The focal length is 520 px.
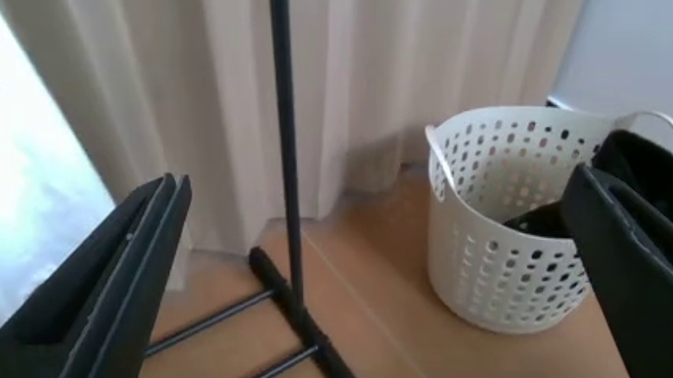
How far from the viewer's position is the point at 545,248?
80.9cm

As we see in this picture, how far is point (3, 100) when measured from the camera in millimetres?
547

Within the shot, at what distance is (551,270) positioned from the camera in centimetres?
85.3

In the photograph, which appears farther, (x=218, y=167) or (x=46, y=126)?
(x=218, y=167)

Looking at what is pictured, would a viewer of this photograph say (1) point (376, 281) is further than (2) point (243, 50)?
Yes

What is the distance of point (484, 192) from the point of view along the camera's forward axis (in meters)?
1.207

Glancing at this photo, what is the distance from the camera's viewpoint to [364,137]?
1190mm

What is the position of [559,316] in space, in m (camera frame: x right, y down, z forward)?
(0.433, 0.248, 1.001)

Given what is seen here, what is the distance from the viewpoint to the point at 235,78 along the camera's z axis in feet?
2.933

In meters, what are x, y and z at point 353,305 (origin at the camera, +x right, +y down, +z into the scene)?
(0.034, 0.246, 1.093)

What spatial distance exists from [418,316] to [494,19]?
0.687m

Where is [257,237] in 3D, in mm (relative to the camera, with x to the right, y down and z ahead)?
(-185, 113, 1222)

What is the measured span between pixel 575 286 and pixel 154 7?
2.721 feet

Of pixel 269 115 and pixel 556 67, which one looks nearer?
pixel 269 115

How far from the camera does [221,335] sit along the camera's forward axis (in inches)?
40.80

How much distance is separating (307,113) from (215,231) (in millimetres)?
319

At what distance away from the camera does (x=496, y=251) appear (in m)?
0.849

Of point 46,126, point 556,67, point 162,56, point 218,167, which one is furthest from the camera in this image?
point 556,67

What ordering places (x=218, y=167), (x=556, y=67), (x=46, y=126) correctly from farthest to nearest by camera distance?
(x=556, y=67), (x=218, y=167), (x=46, y=126)

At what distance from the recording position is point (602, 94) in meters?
1.370

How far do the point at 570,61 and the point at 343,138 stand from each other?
704mm

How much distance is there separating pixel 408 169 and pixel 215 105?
67.2 cm

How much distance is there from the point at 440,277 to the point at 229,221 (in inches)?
17.55
